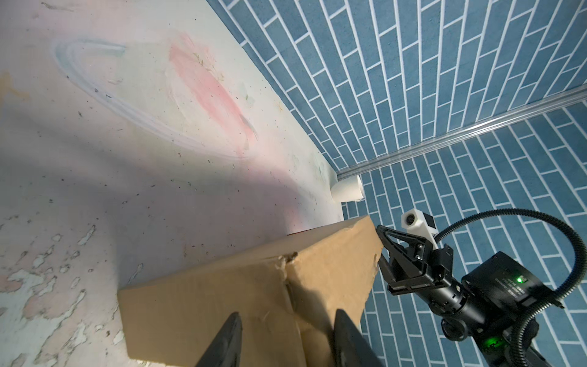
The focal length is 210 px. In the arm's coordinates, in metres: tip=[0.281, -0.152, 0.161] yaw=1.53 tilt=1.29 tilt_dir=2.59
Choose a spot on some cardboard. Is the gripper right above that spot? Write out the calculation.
Cardboard: pixel (286, 283)
Going straight down, the gripper lands at: (210, 315)
Error right in the image ≈ -0.013 m (as if seen from straight overhead; perspective puts the point's pixel right of the landing spot)
Error up in the image ≈ 0.009 m
Image right, in the arm's axes = (cos(yaw), sin(yaw)) = (cos(1.53), sin(1.53)) = (0.041, 0.999)
Image up, in the arm's axes = (-sin(yaw), cos(yaw)) = (-0.999, 0.041)
Move = error right · image right + error up · image up = -0.013 · (0.041, 0.999) + 0.009 · (-0.999, 0.041) = (-0.010, -0.013) m
New position = tip + move = (0.281, -0.152) + (-0.010, -0.013) = (0.271, -0.165) m
Length of the move = √((-0.010)² + (-0.013)²) = 0.016 m
Lined up (within 0.02 m)? 0.016 < 0.02, so yes
